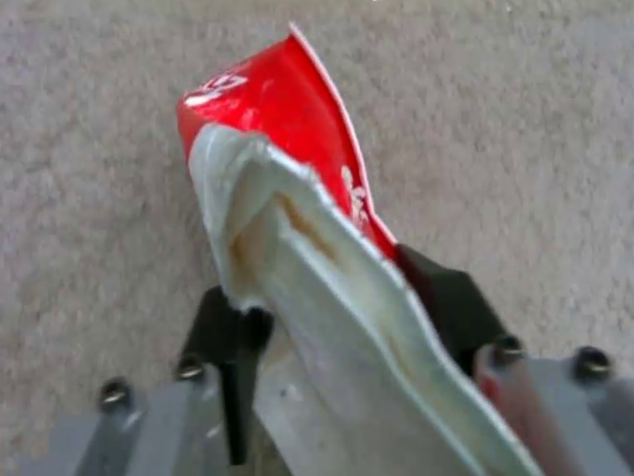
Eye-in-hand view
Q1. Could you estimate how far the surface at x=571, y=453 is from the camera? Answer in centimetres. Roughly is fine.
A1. 7

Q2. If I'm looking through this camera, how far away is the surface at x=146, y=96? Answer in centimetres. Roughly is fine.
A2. 14

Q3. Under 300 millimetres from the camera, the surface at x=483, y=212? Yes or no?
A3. yes

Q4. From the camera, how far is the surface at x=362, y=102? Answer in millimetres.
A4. 166

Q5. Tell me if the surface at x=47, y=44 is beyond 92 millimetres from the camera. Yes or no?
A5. yes

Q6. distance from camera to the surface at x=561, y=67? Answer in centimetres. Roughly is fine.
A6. 21

